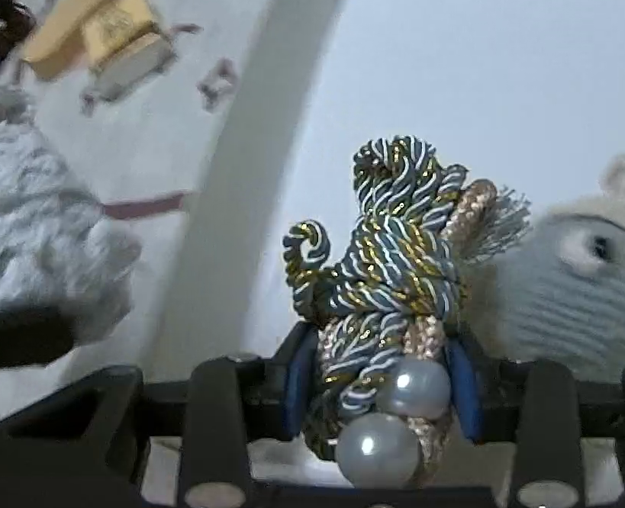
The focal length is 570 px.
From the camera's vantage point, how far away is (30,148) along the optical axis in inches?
5.14

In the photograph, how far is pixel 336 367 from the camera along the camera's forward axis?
0.125m

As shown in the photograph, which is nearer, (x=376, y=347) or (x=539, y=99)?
(x=376, y=347)

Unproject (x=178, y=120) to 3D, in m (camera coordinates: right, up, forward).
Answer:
(-0.079, 0.075, 0.316)

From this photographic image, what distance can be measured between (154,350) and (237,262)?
5.7 centimetres

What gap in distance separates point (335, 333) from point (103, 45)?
0.991 ft

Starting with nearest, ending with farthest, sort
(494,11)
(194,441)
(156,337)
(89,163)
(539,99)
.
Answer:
(194,441), (156,337), (539,99), (494,11), (89,163)

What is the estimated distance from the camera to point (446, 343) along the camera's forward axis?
0.125 metres

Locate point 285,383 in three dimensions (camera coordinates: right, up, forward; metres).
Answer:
(-0.005, -0.025, 0.108)

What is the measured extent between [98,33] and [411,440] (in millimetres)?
350

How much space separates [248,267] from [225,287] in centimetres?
1.7

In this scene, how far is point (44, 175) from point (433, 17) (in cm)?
21.9

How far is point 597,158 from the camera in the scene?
0.206 meters

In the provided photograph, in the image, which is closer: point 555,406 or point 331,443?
point 555,406

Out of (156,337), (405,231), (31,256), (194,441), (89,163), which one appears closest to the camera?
(194,441)

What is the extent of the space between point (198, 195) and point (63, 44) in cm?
25.5

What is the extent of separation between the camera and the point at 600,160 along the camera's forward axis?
0.205 metres

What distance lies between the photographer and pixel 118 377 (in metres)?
0.092

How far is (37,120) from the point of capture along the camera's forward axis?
1.213 ft

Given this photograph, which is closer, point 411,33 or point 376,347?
point 376,347

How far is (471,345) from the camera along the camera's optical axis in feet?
0.385

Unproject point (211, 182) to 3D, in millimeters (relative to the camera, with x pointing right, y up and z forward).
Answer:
(-40, 27, 219)

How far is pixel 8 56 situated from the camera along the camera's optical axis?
42.7 centimetres
